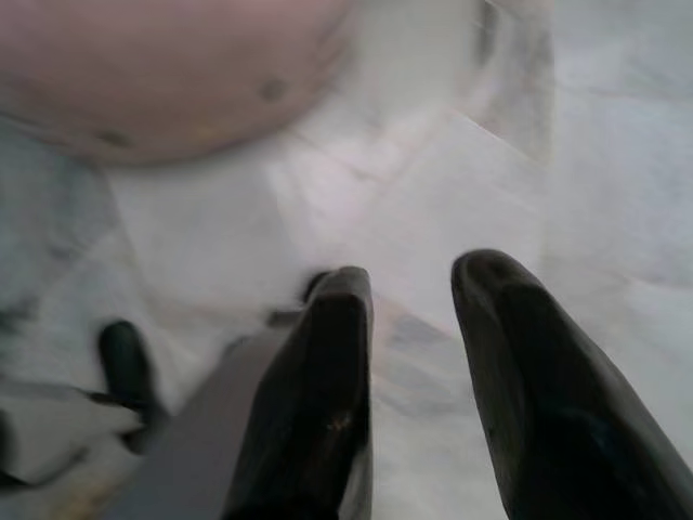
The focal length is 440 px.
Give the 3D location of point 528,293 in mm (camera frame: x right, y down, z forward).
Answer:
(31, 7, 74)

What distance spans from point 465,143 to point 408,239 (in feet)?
0.548

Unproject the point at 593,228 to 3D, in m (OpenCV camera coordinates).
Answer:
(0.375, -0.039, 0.655)

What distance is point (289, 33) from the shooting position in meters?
0.446

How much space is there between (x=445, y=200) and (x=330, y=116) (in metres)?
0.211

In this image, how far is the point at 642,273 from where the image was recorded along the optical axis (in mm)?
657

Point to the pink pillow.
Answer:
[162,70]

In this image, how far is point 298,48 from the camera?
473 millimetres

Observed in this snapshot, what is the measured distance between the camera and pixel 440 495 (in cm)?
65.0

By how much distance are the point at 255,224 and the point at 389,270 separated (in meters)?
0.210

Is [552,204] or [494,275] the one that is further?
[552,204]

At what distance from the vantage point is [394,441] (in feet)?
2.122

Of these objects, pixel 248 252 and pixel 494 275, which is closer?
pixel 494 275

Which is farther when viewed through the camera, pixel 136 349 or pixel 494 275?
pixel 136 349

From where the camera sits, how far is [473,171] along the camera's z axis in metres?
0.651

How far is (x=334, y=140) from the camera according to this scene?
64.6 cm

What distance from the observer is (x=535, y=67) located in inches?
25.75

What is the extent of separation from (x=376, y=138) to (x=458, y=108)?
0.430 feet
